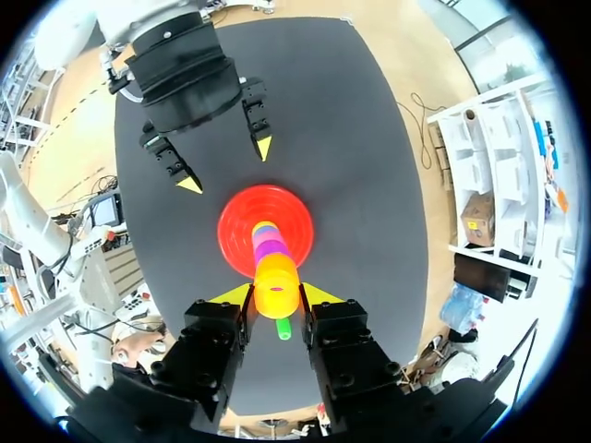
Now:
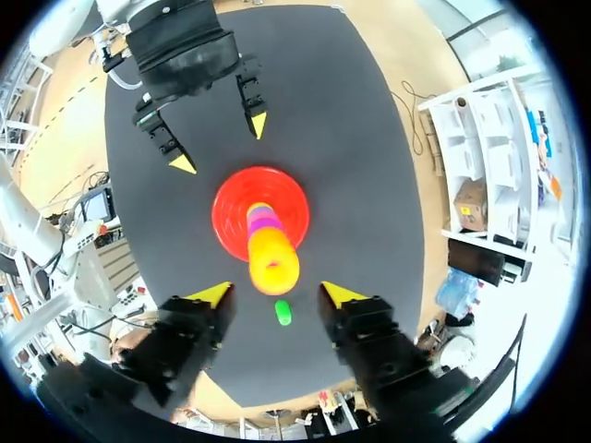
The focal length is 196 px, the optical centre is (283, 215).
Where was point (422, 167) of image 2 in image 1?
[430, 181]
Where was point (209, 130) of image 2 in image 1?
[216, 147]
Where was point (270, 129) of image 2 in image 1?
[275, 151]
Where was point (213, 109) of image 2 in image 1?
[221, 125]
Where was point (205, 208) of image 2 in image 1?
[211, 223]
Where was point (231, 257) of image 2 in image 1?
[234, 271]
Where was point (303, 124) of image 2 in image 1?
[309, 142]
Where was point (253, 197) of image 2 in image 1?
[258, 215]
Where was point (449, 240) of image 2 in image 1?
[455, 255]
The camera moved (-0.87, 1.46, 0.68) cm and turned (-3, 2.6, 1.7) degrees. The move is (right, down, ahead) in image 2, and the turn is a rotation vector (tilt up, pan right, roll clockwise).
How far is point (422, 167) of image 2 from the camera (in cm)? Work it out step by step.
In image 1: (430, 181)
Lens distortion: too large to triangulate
Depth: about 114.3 cm
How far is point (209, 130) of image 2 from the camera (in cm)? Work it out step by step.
In image 1: (216, 147)
Lens distortion: too large to triangulate
Depth: about 31.9 cm
